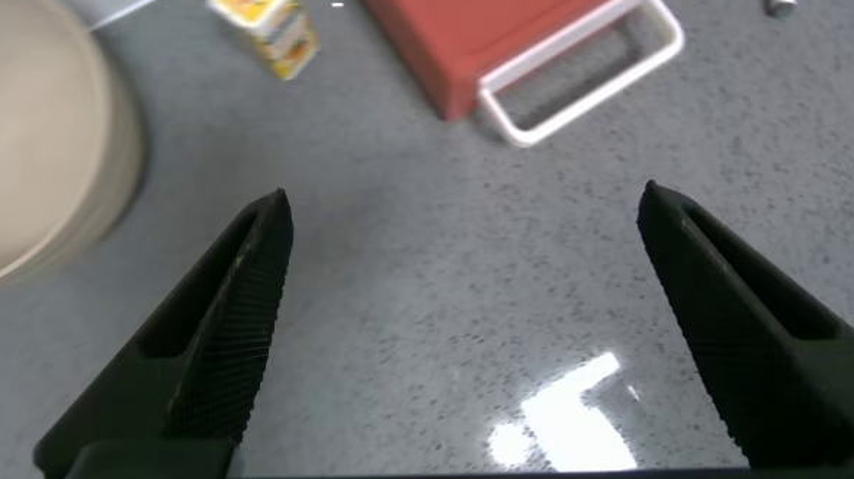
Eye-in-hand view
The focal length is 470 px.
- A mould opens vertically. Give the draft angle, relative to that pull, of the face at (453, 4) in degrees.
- 85 deg.
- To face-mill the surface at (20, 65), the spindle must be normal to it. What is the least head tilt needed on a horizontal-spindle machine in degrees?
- 35 deg.
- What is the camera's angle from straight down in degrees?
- 7 deg.
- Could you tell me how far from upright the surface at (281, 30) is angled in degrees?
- 1 deg.
